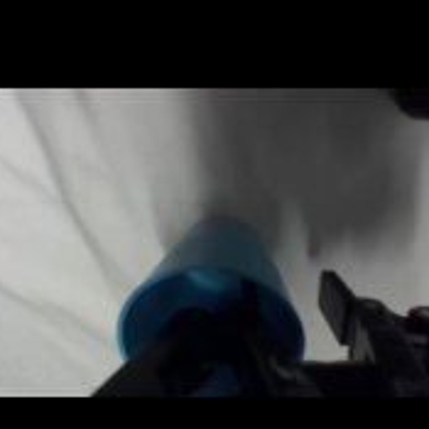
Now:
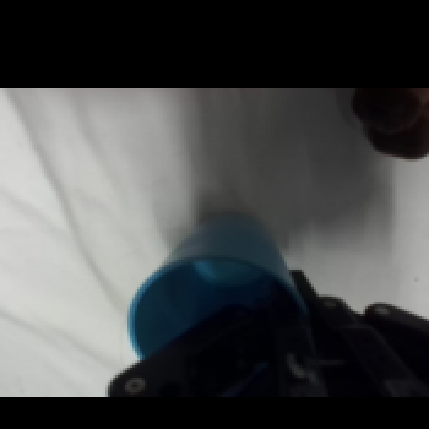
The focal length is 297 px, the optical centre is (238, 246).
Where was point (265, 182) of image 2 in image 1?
[278, 152]
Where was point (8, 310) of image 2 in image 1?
[8, 287]
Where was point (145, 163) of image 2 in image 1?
[148, 129]
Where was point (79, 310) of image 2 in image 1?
[80, 289]
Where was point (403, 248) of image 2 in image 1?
[427, 228]
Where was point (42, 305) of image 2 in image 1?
[43, 283]
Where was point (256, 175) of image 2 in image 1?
[268, 143]
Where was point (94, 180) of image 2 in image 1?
[94, 148]
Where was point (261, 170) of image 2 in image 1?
[273, 138]
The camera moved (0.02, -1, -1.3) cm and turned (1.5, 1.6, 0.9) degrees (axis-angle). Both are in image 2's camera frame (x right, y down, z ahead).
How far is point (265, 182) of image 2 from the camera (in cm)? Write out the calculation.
Match in image 1: (278, 152)
Lens distortion: small
Corrected for the turn = (278, 152) rotated by (-1.5, -1.6, -0.9) degrees = (268, 160)
Parallax in y = 160 − 182 = -22 px
Pixels from centre = 160 − 246 = -86 px
Depth = (focal length × move down − pixels from centre × move ahead) / parallax = (297 × (-1) − (-86) × (-1.3)) / (-22) = (-297 − 111.8) / (-22) = -408.8 / (-22) = 18.6 cm
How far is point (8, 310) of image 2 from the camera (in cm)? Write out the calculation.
Match in image 1: (8, 287)
Lens distortion: small
Corrected for the turn = (8, 287) rotated by (-1.5, -1.6, -0.9) degrees = (-6, 300)
Parallax in x = -6 − 8 = -14 px
Pixels from centre = -6 − 238 = -244 px
Depth = (focal length × move right − pixels from centre × move ahead) / parallax = (297 × 0.02 − (-244) × (-1.3)) / (-14) = (5.94 − 317.2) / (-14) = -311.26 / (-14) = 22.2 cm
